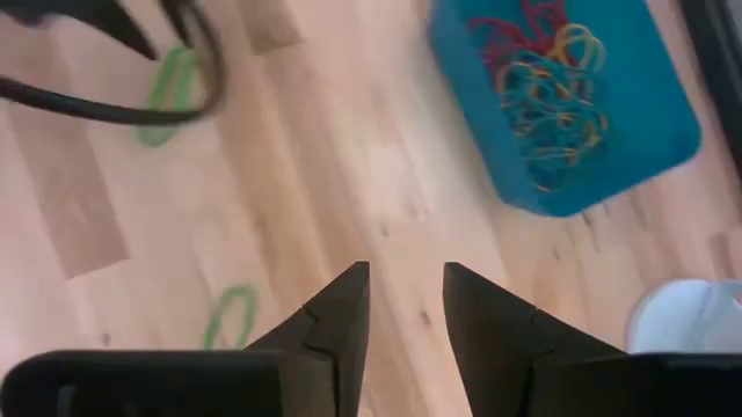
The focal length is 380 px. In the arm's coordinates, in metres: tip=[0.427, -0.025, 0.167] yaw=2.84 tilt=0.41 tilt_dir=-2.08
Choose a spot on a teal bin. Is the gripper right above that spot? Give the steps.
Teal bin: pixel (653, 139)
Where the gripper would land: (364, 245)
Offset right in the image ≈ 0.204 m
Offset up in the image ≈ 0.077 m
Image right, in the arm's axes = (cos(yaw), sin(yaw)) = (cos(2.84), sin(2.84)) = (-0.955, 0.297)
Image up, in the arm's axes = (-sin(yaw), cos(yaw)) = (-0.297, -0.955)
Move = offset right × image right + offset up × image up = 0.204 × (-0.955, 0.297) + 0.077 × (-0.297, -0.955) = (-0.218, -0.013) m
Target = tip + move = (0.427, -0.025) + (-0.218, -0.013) = (0.209, -0.038) m
Length of the move = √((-0.218)² + (-0.013)²) = 0.218 m
Lined up (within 0.02 m)? 0.218 ≥ 0.02, so no
